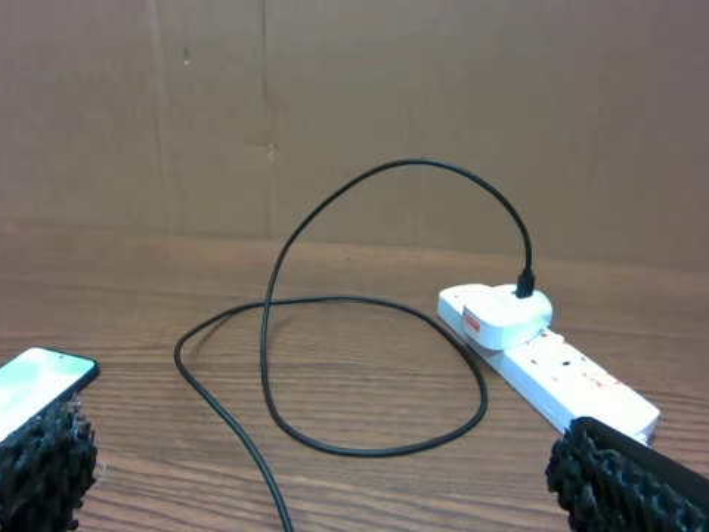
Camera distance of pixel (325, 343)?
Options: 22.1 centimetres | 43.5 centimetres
43.5 centimetres
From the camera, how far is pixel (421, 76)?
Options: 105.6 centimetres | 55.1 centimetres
55.1 centimetres
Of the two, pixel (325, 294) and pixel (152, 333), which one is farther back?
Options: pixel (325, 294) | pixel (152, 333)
pixel (325, 294)
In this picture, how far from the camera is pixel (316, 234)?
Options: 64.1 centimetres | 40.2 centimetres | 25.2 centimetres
64.1 centimetres
